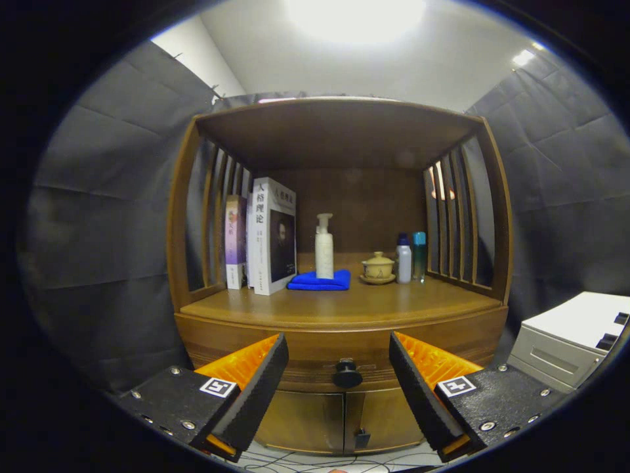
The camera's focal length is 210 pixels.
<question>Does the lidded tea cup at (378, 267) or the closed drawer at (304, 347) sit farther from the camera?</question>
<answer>The lidded tea cup</answer>
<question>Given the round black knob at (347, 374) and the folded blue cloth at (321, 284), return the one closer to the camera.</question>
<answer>The round black knob</answer>
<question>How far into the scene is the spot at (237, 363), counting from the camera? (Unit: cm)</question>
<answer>10 cm</answer>
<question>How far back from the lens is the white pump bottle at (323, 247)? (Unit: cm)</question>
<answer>59 cm</answer>
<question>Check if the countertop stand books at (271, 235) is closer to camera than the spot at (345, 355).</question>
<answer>No</answer>
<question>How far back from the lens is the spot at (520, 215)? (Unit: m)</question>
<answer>0.70 m</answer>
